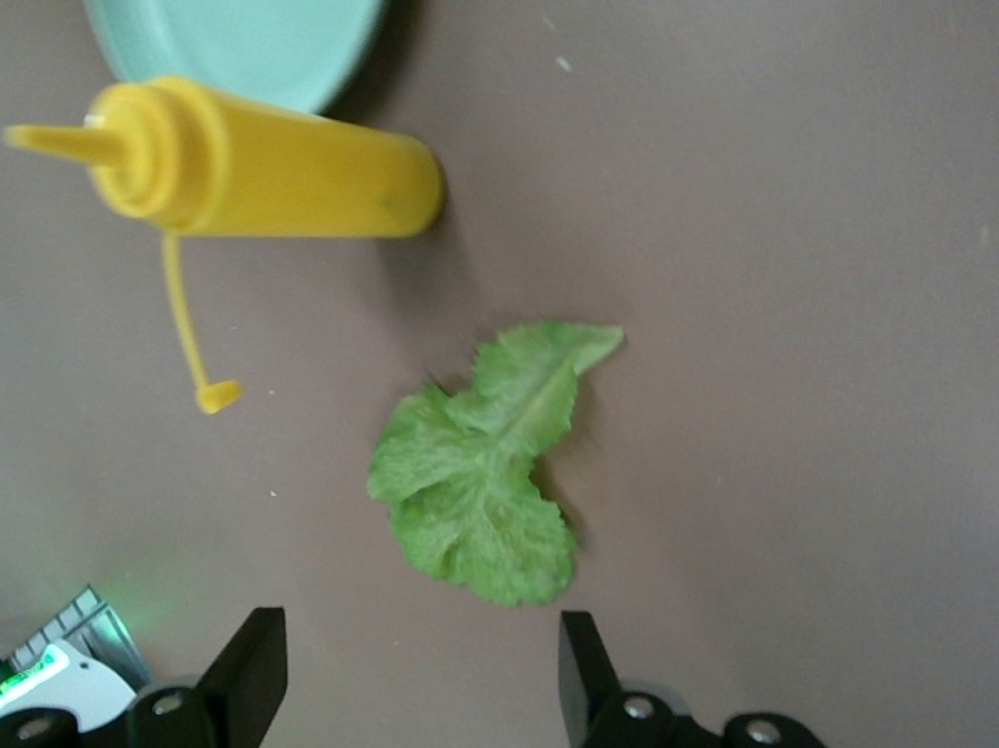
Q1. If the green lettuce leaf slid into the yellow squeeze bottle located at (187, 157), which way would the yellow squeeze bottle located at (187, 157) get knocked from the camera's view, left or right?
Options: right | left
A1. left

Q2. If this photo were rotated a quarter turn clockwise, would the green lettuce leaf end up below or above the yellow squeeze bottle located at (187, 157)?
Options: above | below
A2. below

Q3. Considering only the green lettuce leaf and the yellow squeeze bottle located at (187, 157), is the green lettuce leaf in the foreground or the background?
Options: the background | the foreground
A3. the background

